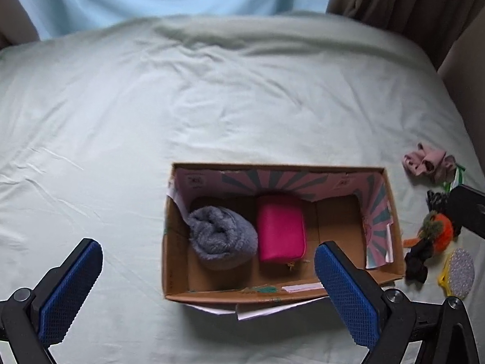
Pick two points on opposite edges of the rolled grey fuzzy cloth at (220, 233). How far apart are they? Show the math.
Real size ≈ 9.0 cm
Edges: (210, 205), (234, 267)
Size in the image = √((234 − 210)² + (267 − 205)²) = 66 px
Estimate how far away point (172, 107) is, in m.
0.499
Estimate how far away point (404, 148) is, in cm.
42.9
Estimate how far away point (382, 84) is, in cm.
50.8
